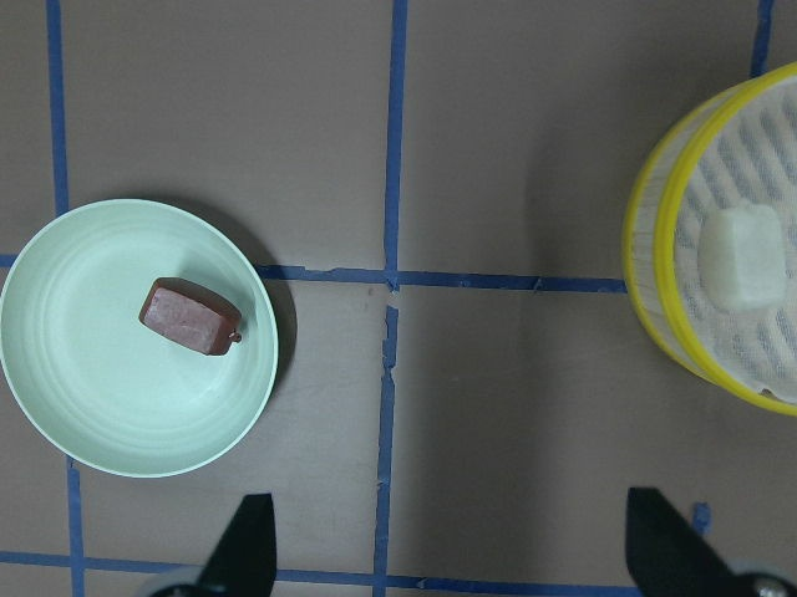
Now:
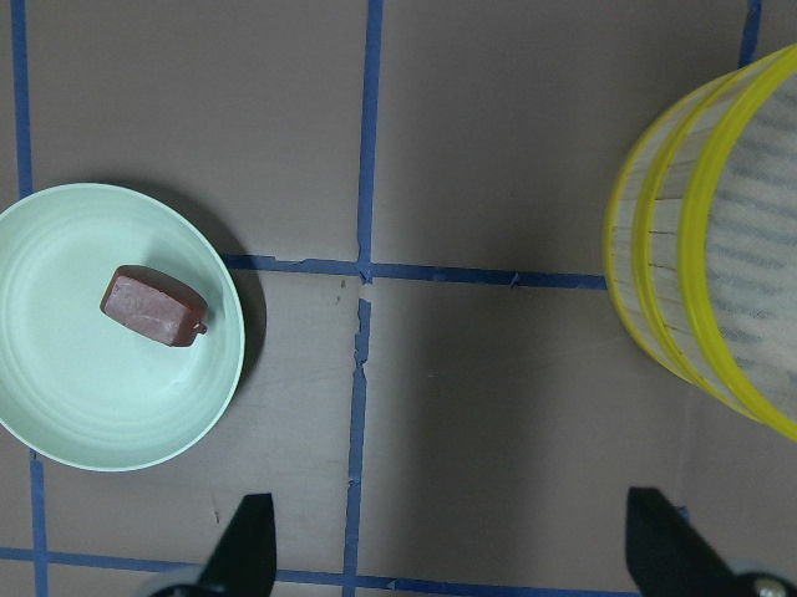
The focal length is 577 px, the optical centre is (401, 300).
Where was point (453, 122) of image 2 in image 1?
[476, 134]
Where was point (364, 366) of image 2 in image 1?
[392, 371]
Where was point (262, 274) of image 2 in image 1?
[292, 283]
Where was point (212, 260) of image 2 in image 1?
[245, 271]
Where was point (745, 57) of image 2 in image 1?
[757, 67]
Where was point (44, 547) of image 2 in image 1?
[80, 553]
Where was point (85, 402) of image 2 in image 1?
[121, 410]
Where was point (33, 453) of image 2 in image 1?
[70, 461]
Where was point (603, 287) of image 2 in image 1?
[624, 291]
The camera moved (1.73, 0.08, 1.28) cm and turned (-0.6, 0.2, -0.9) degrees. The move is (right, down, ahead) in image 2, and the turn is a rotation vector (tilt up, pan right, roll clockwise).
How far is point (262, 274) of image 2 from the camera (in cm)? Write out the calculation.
In image 1: (292, 283)
Lens distortion: small
Without the rotation = (292, 283) rotated by (0.6, -0.2, 0.9) degrees = (290, 275)
Shift in x = 290 - 262 = 28 px
Pixels from centre = 290 - 401 = -111 px
Depth = (focal length * move right - pixels from centre * move ahead) / shift = (577 * 1.73 - (-111) * 1.28) / 28 = (998.21 - (-142.08)) / 28 = 1140.29 / 28 = 40.7 cm
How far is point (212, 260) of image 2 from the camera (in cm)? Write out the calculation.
In image 1: (245, 271)
Lens distortion: small
Without the rotation = (245, 271) rotated by (0.6, -0.2, 0.9) degrees = (243, 262)
Shift in x = 243 - 212 = 31 px
Pixels from centre = 243 - 401 = -158 px
Depth = (focal length * move right - pixels from centre * move ahead) / shift = (577 * 1.73 - (-158) * 1.28) / 31 = (998.21 - (-202.24)) / 31 = 1200.45 / 31 = 38.7 cm
